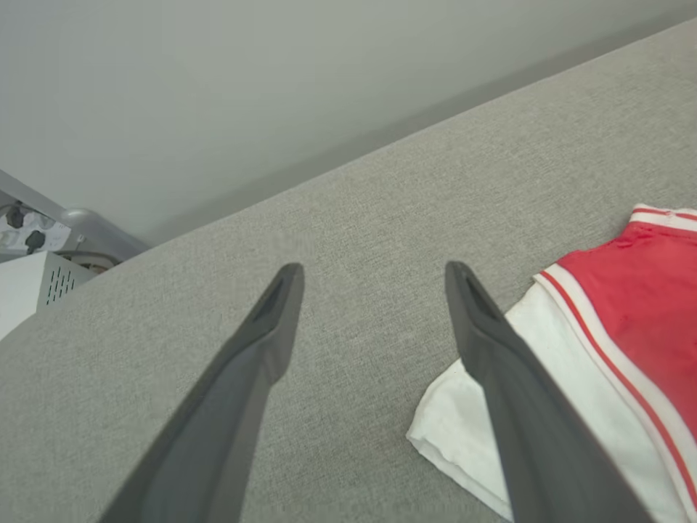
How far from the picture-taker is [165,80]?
37.7 cm

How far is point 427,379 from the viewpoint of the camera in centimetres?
20.8

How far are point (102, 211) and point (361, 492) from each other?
52.4 cm

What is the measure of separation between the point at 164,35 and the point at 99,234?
1.112 ft

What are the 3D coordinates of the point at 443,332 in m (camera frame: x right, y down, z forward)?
(0.058, 0.043, 0.217)

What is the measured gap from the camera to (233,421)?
2.54 inches

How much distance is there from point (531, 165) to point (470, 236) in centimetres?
8.1

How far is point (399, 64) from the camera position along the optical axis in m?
0.446

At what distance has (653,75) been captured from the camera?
0.939 feet

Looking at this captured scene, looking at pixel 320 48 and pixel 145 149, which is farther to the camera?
pixel 145 149

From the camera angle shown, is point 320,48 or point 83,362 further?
point 320,48

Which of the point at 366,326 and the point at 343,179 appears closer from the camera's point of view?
the point at 366,326

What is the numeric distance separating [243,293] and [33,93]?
32.1 centimetres

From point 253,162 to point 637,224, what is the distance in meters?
0.461

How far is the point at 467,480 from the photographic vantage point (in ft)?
0.603

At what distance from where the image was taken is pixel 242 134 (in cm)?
47.0

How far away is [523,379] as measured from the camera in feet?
0.216

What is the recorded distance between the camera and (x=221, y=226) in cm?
30.6

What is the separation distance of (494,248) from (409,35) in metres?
0.323

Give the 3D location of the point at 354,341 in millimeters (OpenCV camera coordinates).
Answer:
(4, 51, 225)

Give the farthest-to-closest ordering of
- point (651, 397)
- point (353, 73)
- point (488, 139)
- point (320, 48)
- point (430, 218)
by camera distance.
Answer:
point (353, 73) > point (320, 48) > point (488, 139) > point (430, 218) > point (651, 397)

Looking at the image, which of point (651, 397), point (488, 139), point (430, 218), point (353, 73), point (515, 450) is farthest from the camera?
point (353, 73)

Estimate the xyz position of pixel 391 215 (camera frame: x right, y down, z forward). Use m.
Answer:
(0.033, -0.035, 0.264)
